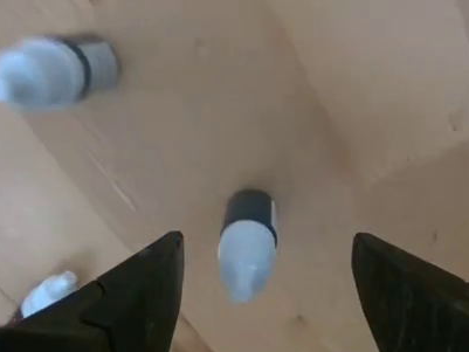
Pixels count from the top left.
Q: If the image were cropped to keep only x < width / 2, would the small white-capped bottle seen at <57, 285> be cut out?
A: no
Q: Sweeping your gaze from the left side of the picture, which of the small white-capped bottle seen at <57, 285> or the white cap seen at <247, 250> would you notice later?
A: the white cap
